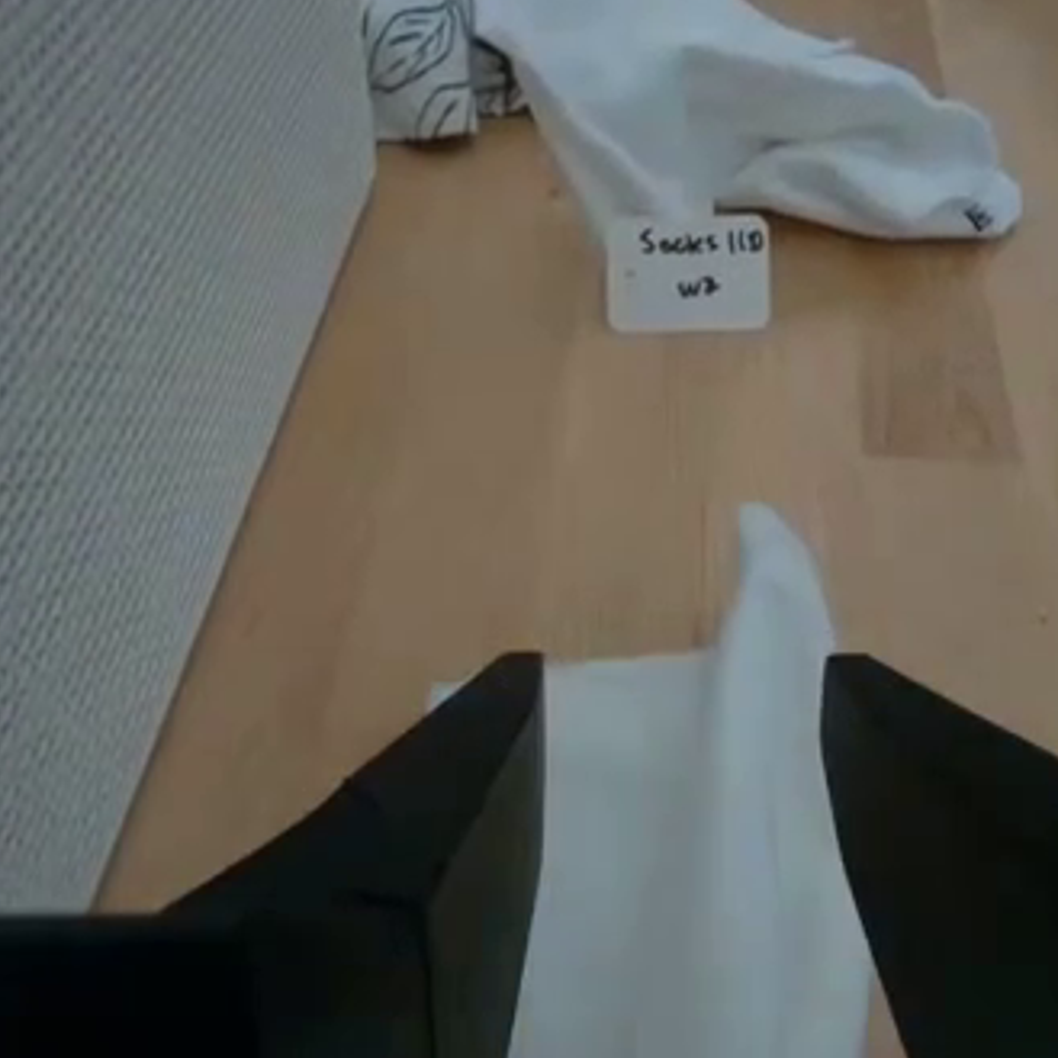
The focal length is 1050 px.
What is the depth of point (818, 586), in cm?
25.6
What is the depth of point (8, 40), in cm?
15.7
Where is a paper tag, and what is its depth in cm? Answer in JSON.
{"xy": [689, 268], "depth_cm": 31.8}
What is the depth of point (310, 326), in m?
0.311
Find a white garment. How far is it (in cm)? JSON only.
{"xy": [709, 110], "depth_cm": 32.8}
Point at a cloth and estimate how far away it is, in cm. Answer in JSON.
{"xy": [696, 979], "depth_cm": 19.0}
